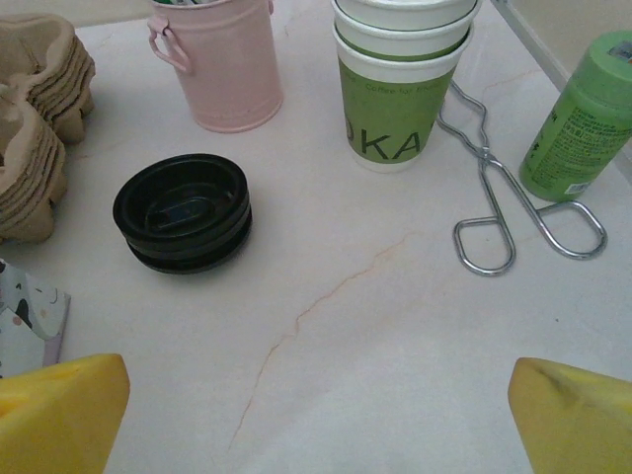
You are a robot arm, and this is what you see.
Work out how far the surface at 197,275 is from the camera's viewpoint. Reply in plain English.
The z-distance from the camera to the surface at 197,275 is 28.0 centimeters.
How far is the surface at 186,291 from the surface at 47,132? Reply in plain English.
The distance from the surface at 186,291 to the surface at 47,132 is 15.4 centimeters.
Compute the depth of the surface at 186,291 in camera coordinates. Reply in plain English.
The surface at 186,291 has a depth from the camera of 27.4 centimeters.
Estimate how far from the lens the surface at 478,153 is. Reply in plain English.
The surface at 478,153 has a depth from the camera of 32.0 centimeters.
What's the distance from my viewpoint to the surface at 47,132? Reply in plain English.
The z-distance from the camera to the surface at 47,132 is 27.9 centimeters.
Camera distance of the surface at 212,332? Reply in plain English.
From the lens, the surface at 212,332 is about 25.6 centimeters away.
